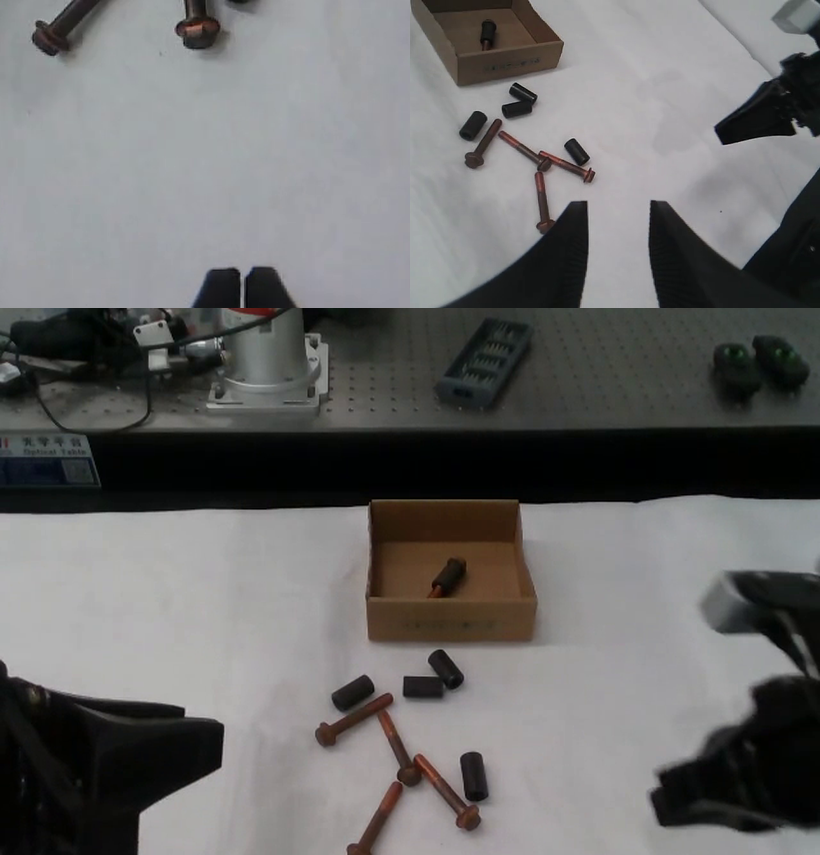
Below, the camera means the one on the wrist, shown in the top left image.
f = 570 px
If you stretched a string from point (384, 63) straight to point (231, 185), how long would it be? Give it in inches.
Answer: 3.0 inches
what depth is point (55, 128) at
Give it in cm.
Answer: 26.7 centimetres
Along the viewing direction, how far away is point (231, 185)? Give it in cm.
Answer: 23.3 centimetres
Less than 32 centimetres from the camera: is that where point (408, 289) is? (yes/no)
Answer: yes
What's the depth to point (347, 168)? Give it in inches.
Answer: 8.4 inches
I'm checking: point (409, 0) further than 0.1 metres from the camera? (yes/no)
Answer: yes
